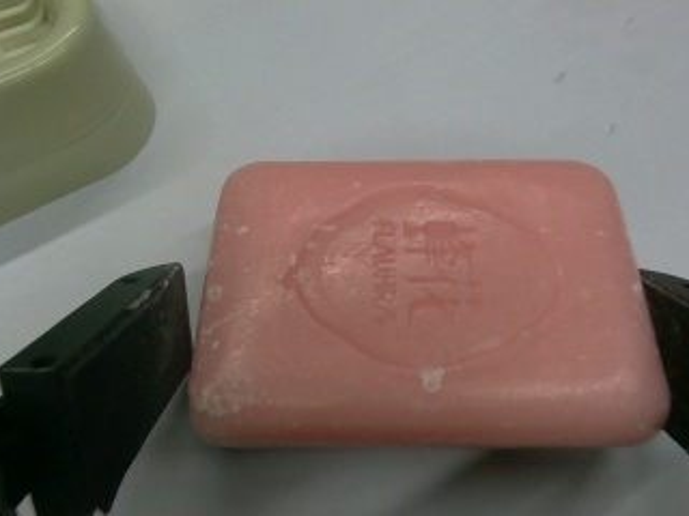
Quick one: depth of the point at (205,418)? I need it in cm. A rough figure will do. Maybe 7 cm.
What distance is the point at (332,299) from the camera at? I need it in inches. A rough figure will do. Close to 3 in.
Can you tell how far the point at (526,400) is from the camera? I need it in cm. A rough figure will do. I'd estimate 6 cm.
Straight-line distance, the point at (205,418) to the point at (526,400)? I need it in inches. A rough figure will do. 2 in
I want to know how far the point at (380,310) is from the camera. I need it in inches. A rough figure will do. The depth is 3 in.
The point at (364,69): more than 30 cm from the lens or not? No
